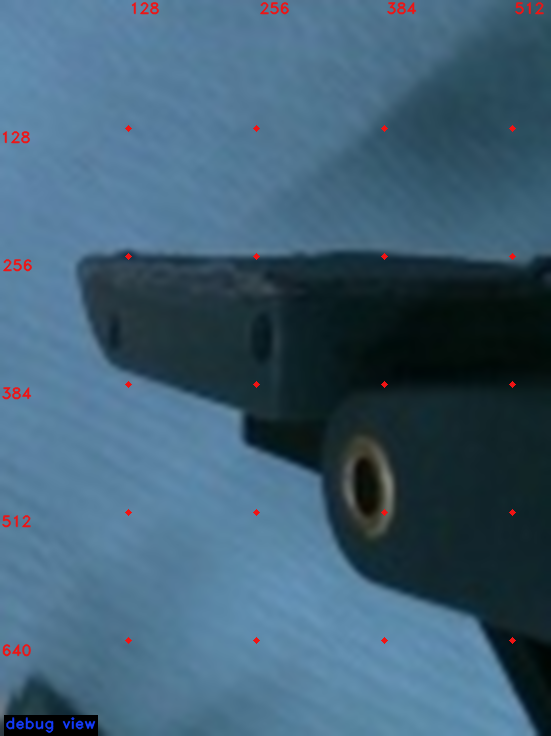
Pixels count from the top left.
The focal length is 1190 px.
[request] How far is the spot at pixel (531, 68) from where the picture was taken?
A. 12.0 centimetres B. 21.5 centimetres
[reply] A. 12.0 centimetres
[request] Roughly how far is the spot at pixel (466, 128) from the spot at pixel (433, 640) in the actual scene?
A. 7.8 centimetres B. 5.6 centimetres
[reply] B. 5.6 centimetres
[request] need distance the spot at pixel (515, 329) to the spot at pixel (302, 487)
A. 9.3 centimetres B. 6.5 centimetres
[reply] B. 6.5 centimetres
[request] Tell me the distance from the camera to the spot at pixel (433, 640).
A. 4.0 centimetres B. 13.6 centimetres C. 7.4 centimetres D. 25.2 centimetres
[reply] B. 13.6 centimetres
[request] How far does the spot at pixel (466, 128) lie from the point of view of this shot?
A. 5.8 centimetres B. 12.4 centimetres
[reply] B. 12.4 centimetres
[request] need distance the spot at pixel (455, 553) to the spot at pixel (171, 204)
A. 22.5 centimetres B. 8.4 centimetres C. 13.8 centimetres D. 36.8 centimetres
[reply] B. 8.4 centimetres
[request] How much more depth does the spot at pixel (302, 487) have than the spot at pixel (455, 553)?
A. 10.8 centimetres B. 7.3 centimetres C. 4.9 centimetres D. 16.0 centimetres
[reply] B. 7.3 centimetres
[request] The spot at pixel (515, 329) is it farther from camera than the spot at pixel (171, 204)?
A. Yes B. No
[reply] B. No
